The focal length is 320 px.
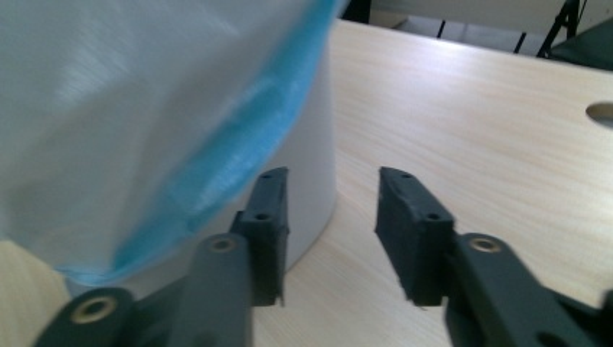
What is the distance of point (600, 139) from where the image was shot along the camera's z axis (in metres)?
0.29

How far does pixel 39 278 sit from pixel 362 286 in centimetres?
27.2

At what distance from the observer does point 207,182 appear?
131 mm

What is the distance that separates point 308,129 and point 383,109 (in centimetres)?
21.5

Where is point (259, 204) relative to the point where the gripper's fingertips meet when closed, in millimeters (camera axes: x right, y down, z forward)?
(-21, 2, -27)

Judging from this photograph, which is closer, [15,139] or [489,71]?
[15,139]

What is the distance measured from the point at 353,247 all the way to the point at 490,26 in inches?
61.27

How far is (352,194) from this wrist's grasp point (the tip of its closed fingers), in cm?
17.9

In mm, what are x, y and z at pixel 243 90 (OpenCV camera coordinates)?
(-25, -33, 125)

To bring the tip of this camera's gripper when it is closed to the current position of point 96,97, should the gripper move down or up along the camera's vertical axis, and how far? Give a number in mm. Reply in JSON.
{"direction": "up", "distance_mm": 30}

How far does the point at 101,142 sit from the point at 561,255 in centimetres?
28.5

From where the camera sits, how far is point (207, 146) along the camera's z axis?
12.8cm

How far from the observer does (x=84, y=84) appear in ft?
0.32

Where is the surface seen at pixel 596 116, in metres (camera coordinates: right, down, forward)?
(0.299, -0.059, 0.322)

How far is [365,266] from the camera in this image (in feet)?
0.77

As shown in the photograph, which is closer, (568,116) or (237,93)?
(237,93)

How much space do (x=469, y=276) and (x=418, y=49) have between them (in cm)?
46.8

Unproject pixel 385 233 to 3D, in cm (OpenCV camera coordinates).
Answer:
(2.6, 2.0, 10.3)

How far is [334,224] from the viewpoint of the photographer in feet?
0.87

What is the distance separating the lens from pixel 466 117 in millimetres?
341

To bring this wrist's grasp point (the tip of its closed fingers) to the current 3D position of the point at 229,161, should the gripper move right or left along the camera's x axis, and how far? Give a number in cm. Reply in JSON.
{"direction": "left", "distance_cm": 4.1}

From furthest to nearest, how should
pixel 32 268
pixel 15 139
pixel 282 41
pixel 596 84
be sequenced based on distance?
pixel 596 84 > pixel 32 268 > pixel 282 41 > pixel 15 139

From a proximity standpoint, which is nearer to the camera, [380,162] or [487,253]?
[487,253]

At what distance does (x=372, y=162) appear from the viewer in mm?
313

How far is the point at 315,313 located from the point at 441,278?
15.6 centimetres

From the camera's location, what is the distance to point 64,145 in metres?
0.10

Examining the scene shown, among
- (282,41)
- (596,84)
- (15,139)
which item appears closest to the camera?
(15,139)
